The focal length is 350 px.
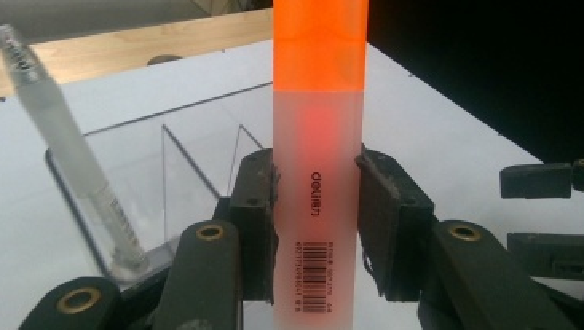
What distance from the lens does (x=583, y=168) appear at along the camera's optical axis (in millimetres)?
239

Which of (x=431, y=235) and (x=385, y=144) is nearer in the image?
(x=431, y=235)

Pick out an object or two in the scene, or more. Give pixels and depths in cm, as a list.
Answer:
- highlighter (316, 180): 9.2 cm
- pen (69, 150): 10.9 cm

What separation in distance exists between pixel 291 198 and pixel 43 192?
19.8 cm

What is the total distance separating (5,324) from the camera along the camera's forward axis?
0.159 m

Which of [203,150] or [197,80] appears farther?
[197,80]

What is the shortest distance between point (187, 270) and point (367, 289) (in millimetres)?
186

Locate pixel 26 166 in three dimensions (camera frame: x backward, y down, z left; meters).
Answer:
(-0.221, 0.001, 0.176)

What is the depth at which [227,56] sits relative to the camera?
373 mm

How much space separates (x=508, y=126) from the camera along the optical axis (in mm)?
580

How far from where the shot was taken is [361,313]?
0.210 m

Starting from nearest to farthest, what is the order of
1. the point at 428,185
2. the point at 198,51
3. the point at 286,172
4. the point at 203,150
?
the point at 286,172 < the point at 203,150 < the point at 428,185 < the point at 198,51

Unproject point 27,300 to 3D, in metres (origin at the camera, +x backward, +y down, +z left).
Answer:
(-0.169, 0.069, 0.135)

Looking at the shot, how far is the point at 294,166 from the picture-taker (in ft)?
0.302

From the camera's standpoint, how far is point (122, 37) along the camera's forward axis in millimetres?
383

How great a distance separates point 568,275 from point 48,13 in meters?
1.979

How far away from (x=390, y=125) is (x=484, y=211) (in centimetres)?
11.9

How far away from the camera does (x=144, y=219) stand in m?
0.216
